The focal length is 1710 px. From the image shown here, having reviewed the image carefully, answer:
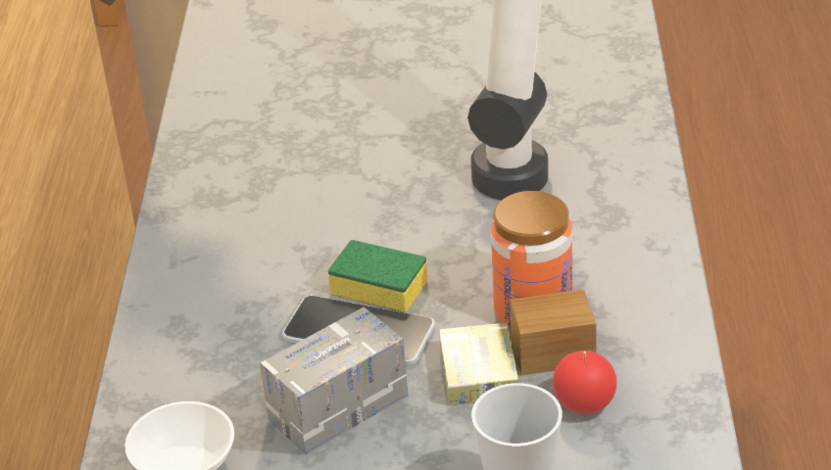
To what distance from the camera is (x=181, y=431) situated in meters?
1.694

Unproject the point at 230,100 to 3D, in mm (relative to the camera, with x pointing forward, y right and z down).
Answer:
(2184, -236, -172)

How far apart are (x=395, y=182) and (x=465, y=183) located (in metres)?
0.084

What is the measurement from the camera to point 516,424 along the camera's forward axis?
1.612m

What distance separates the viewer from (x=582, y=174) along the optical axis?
2.012 meters

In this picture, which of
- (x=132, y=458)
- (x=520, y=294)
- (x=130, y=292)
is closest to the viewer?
(x=132, y=458)

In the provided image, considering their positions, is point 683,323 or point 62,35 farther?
point 62,35

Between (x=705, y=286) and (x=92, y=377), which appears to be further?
(x=92, y=377)

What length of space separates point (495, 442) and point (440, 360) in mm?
247

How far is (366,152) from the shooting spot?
2.075 m

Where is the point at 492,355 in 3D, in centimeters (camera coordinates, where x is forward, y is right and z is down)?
(173.1, 7.8, 12.2)

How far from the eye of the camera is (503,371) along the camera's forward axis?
171.1cm

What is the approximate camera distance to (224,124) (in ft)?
7.022

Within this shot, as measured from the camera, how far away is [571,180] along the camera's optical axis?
6.576 feet

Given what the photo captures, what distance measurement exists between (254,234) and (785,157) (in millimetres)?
1878

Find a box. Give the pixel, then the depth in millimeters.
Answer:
(334,379), 1645 millimeters

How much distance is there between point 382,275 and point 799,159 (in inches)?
75.89

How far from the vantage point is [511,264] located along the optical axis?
1.741m
